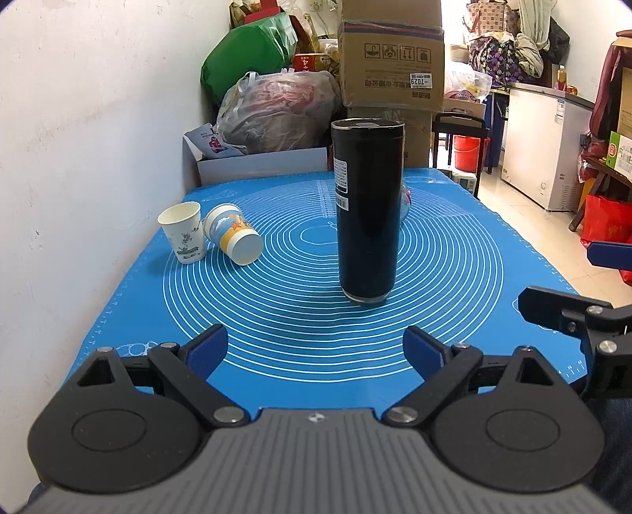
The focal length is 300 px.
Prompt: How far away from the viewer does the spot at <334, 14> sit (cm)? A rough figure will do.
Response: 142 centimeters.

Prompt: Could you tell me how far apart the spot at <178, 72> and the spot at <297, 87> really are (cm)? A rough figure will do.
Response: 34 centimeters.

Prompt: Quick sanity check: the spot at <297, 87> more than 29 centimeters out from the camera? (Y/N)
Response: Y.

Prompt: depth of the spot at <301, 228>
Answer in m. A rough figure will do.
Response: 0.49 meters.

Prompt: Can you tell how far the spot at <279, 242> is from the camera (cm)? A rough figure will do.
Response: 46 centimeters.

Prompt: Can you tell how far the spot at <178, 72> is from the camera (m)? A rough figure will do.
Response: 0.61 meters.

